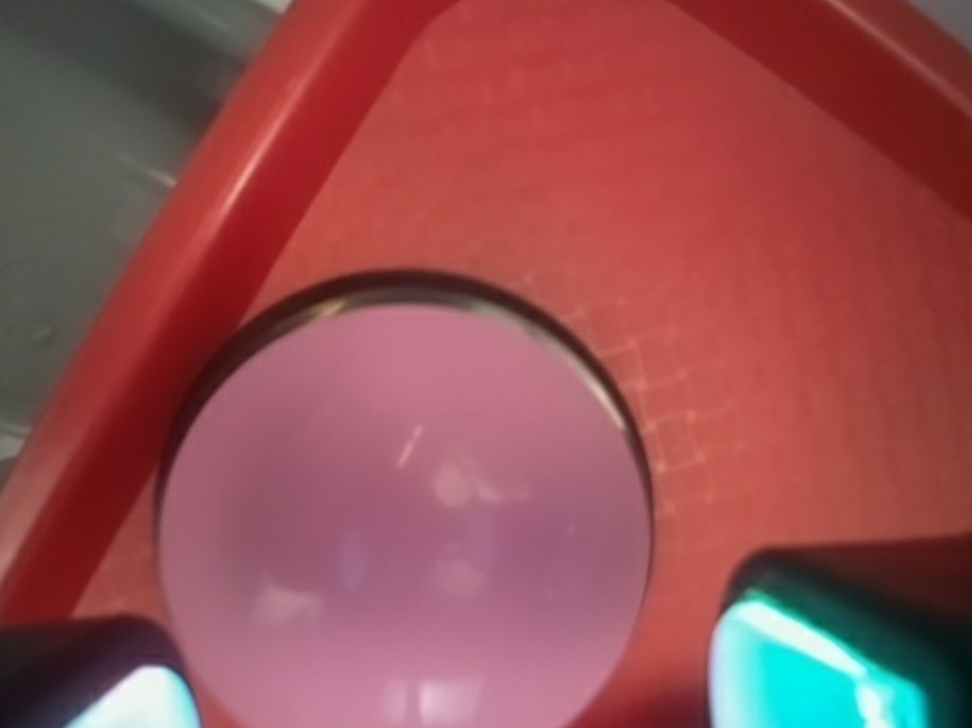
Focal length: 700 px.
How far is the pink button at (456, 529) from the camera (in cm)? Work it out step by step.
Actual span ≈ 6.9 cm
Opposite edges: (157, 529), (651, 529)
Span in pixels = 651 - 157 = 494 px
Depth = focal length * actual span / span in pixels = 700 * 6.9 / 494 = 9.8 cm
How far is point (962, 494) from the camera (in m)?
0.136
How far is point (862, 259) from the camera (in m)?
0.131
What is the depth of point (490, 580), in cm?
9.8
